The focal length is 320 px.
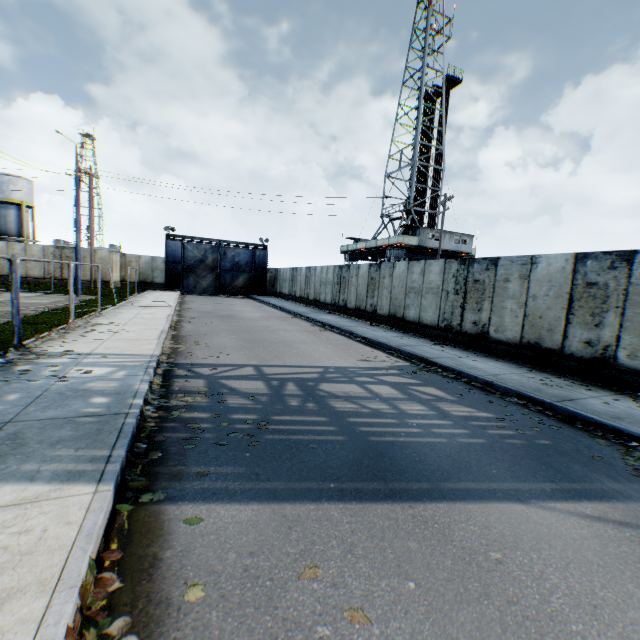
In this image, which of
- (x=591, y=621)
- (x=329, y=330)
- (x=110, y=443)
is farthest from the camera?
(x=329, y=330)

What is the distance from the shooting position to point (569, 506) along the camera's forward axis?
3.61m

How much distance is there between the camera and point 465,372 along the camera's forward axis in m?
8.59

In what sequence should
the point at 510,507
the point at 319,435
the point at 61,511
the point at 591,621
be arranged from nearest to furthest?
the point at 591,621 < the point at 61,511 < the point at 510,507 < the point at 319,435

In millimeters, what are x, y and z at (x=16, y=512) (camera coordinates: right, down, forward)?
(-2549, 1617, 2688)

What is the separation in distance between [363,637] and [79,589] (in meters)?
1.91

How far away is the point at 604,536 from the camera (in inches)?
125

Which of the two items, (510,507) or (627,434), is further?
(627,434)

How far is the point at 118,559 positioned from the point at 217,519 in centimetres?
80

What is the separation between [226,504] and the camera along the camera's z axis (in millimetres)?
3244

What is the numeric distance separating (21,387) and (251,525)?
500cm

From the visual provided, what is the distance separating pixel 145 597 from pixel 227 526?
31.2 inches

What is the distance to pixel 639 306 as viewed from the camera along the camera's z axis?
7.62 metres

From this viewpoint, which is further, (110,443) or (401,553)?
(110,443)

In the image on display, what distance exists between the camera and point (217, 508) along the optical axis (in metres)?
3.18

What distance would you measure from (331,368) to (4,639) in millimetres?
7253

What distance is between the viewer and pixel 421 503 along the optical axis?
11.4ft

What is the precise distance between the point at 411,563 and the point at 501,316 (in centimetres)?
1010

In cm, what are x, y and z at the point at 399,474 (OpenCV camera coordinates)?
(99, 192, 399)

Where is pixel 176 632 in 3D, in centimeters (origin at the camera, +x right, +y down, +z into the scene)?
(-92, 201, 206)

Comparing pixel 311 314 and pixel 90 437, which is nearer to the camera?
pixel 90 437

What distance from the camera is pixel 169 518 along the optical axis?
9.86ft

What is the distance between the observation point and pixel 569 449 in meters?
4.99
